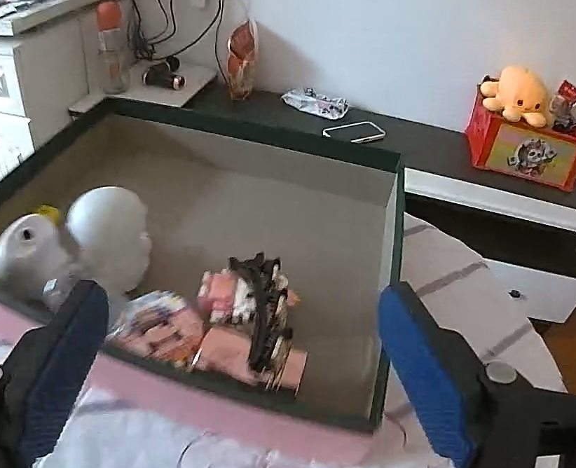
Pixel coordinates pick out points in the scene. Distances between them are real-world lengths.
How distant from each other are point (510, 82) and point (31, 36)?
1.177m

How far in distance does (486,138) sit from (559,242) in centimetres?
34.9

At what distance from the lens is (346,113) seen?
119.4 centimetres

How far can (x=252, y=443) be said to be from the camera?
204 mm

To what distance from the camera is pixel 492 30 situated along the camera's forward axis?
3.271 ft

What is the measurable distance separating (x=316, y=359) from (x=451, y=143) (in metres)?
1.039

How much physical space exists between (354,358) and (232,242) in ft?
0.414

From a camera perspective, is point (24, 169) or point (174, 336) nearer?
point (174, 336)

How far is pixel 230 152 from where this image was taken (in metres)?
0.369

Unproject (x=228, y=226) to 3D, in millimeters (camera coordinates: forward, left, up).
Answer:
(332, 46, 5)

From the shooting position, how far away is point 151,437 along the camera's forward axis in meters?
0.204

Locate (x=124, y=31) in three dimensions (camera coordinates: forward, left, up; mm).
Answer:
(1000, 431, 535)

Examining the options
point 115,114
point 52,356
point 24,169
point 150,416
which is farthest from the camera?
point 115,114

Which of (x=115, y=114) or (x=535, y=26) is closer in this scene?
(x=115, y=114)

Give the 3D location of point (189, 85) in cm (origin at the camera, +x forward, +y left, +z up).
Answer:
(116.4, 27.9, 42.4)

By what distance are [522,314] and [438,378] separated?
259 mm

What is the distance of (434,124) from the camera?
1218 mm

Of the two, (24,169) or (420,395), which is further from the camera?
(24,169)

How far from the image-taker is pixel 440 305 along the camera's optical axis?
29.0 cm

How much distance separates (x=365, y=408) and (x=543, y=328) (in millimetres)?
1217

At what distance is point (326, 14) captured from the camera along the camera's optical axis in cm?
108.5

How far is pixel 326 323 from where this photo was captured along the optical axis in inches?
10.83

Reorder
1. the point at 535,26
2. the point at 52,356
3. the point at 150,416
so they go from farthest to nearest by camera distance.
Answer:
the point at 535,26, the point at 150,416, the point at 52,356
